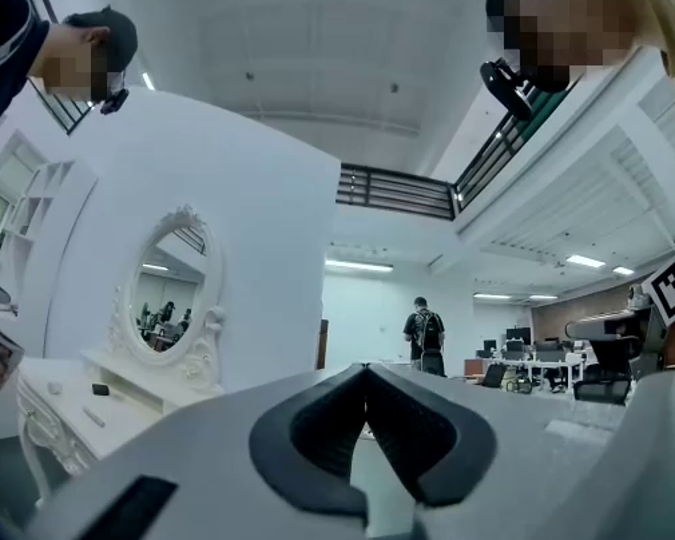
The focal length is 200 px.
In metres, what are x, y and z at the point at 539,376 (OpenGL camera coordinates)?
(5.171, -2.951, -3.428)

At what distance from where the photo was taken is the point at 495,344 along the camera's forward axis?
186.65 inches

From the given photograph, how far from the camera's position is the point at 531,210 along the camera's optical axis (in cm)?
155.5

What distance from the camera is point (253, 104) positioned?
445.3cm

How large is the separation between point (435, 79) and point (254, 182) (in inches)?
194.34

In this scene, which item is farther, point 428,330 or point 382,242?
point 382,242

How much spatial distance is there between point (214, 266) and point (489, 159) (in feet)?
11.334

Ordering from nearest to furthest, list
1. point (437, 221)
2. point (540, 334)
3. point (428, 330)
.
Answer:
point (428, 330) < point (437, 221) < point (540, 334)

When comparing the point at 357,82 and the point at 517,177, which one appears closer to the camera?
the point at 517,177

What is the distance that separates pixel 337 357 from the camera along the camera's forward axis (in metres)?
3.429

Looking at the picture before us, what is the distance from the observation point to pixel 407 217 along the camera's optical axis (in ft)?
9.324

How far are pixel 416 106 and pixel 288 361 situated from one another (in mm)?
5655

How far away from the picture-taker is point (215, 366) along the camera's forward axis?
70.6cm

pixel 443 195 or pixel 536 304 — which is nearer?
pixel 443 195

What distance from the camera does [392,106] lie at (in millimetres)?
3955

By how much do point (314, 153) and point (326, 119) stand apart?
15.929 feet

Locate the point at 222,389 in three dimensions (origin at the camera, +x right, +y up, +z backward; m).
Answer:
(-0.456, -0.462, -0.690)

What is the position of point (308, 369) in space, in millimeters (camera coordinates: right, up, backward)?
(-126, -404, -784)

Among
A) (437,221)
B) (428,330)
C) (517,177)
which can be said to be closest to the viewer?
(517,177)

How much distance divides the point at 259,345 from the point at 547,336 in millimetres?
8269

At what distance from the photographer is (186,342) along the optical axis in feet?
2.289

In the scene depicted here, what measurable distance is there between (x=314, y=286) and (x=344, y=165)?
3014 millimetres

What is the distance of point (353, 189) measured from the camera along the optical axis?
3.100 meters
